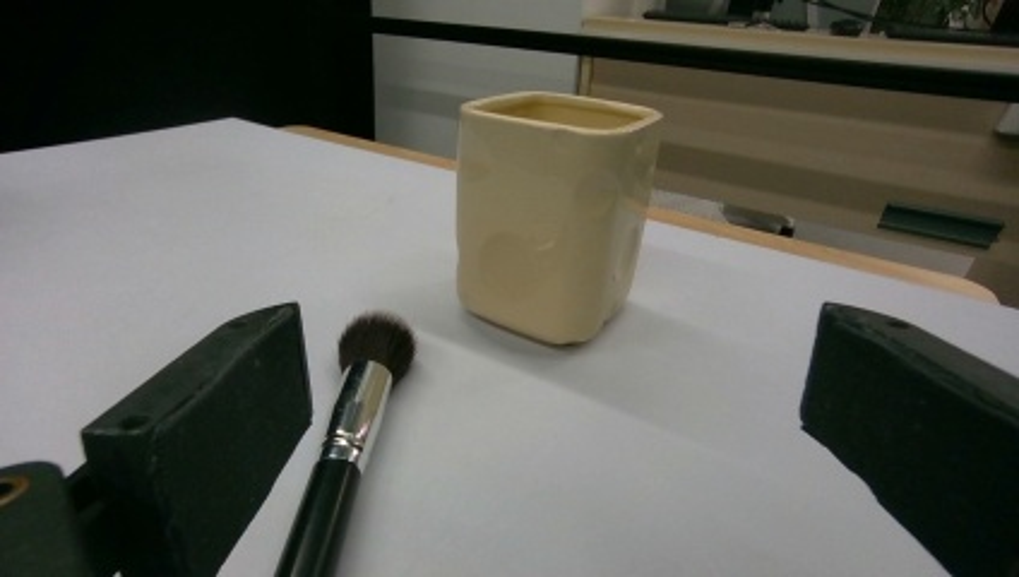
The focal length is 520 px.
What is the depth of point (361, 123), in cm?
174.3
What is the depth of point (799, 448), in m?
0.210
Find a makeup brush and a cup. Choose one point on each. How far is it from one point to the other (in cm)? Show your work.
Makeup brush: at (376, 342), depth ≈ 22.2 cm
Cup: at (556, 152), depth ≈ 21.2 cm
Offset in the image plane ≈ 10.9 cm
Depth offset = 22.2 − 21.2 = 1.0 cm
Distance = √(offset in the image plane² + depth offset²) = √(10.9² + 1.0²) = 10.9 cm
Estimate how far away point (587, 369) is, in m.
0.249
